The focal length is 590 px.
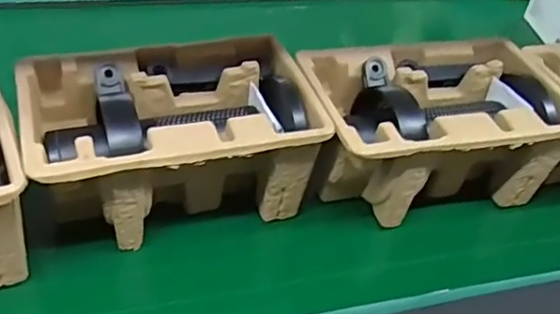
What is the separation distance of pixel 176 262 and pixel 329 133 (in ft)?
0.59

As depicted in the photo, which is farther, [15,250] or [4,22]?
[4,22]

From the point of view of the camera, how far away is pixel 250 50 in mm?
526

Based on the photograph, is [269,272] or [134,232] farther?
[269,272]

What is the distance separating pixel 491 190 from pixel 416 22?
31.38 inches

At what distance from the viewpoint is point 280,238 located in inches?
21.20

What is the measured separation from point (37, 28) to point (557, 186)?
913 millimetres

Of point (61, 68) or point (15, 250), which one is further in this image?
point (61, 68)

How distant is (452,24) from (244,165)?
2.772ft

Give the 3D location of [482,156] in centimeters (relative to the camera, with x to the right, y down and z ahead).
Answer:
(17.7, -0.1, 51.6)

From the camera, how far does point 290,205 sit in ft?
1.66

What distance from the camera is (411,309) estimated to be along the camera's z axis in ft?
1.48

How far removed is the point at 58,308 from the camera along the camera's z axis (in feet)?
1.55

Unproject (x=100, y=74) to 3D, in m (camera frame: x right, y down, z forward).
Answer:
(-0.145, -0.067, 0.472)

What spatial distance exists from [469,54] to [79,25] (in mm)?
793

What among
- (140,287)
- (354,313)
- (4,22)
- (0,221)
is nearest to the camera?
(0,221)

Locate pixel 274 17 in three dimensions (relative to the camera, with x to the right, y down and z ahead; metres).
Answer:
(-0.014, -0.346, 1.455)

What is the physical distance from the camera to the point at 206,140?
426 millimetres

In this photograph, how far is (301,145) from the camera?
1.471ft

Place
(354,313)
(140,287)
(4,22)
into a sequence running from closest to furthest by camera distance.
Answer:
1. (354,313)
2. (140,287)
3. (4,22)

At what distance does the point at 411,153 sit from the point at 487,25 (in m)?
0.77

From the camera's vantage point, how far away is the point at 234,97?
50.9 cm

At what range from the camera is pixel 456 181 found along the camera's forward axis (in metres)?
0.55
